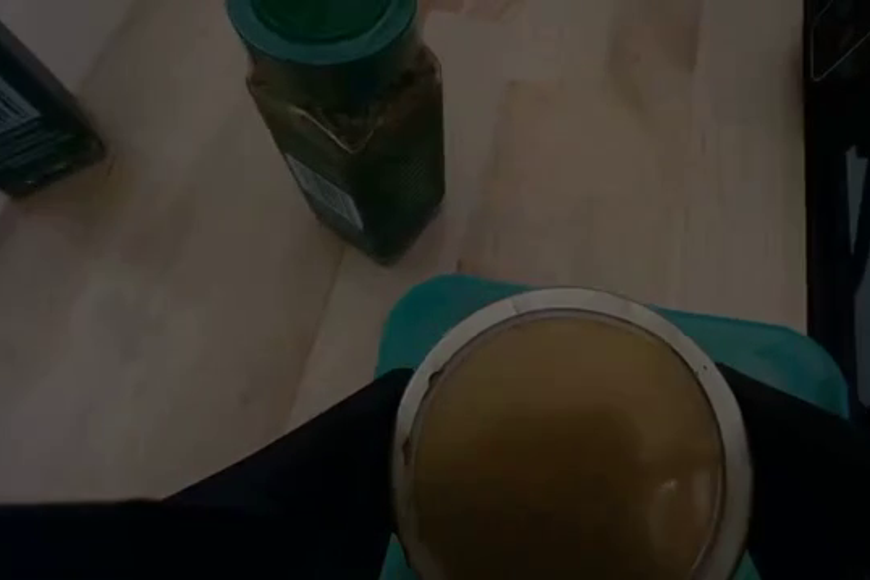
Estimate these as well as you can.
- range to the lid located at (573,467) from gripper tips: 3.1 cm
